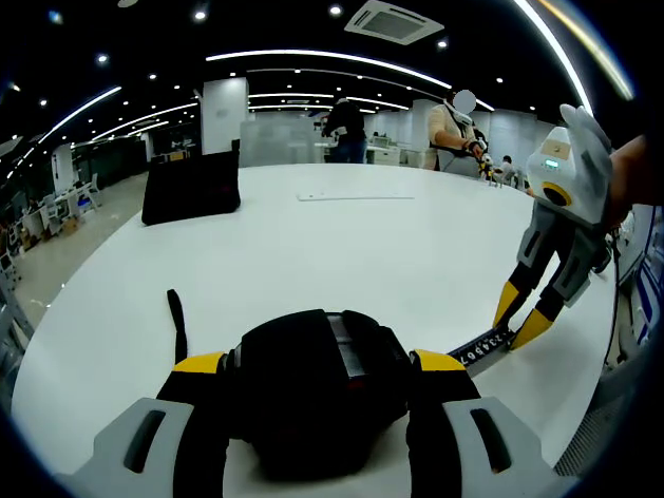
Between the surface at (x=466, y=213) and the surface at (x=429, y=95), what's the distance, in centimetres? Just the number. 620.6
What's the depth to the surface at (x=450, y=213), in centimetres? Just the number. 50.6
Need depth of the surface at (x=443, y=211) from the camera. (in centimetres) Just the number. 51.6
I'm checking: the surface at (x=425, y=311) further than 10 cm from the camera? yes
